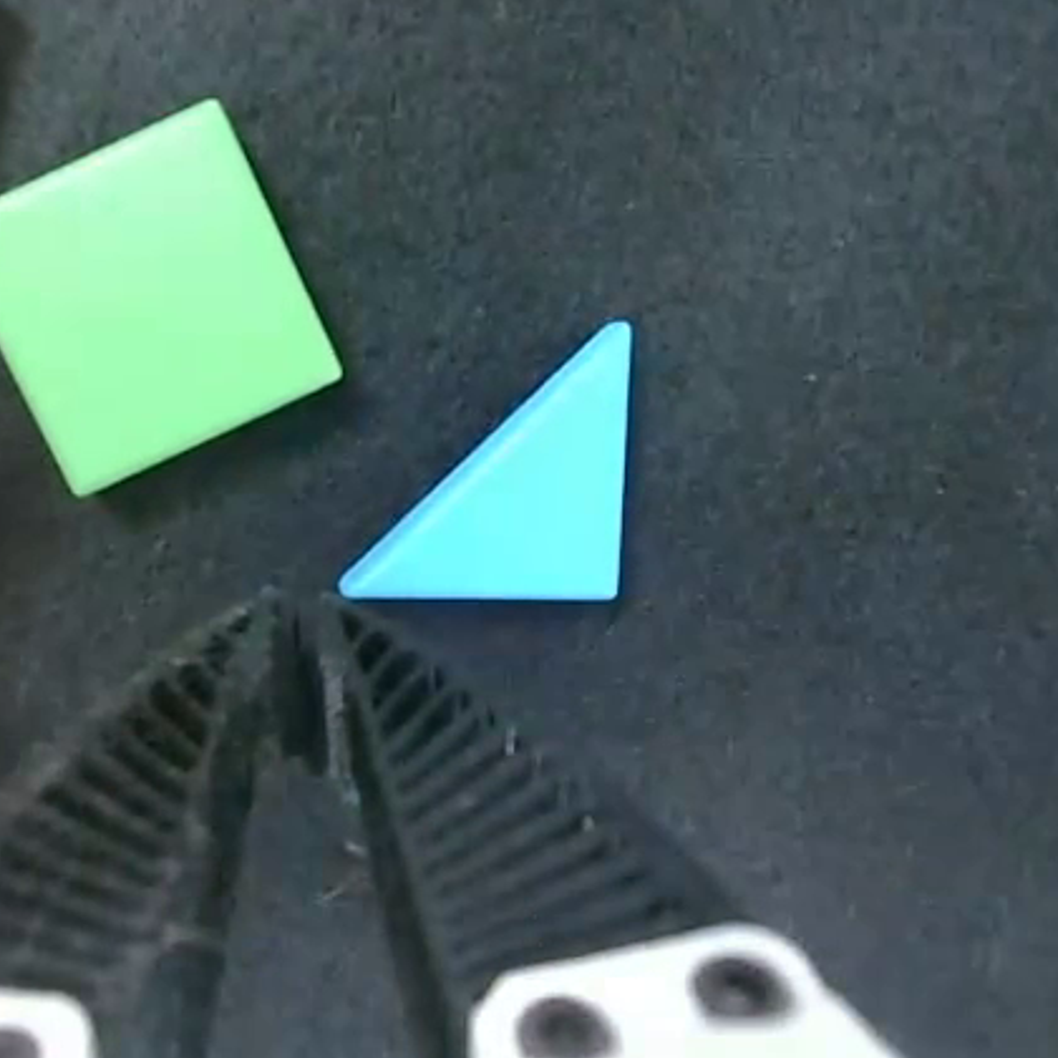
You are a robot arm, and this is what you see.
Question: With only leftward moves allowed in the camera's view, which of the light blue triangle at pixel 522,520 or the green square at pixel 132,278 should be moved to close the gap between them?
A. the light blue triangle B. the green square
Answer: A

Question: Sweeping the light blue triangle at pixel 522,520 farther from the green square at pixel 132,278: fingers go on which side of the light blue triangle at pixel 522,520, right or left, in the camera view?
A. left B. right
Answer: A

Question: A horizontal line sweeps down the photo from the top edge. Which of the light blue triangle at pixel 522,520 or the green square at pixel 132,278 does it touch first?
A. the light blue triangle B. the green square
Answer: B

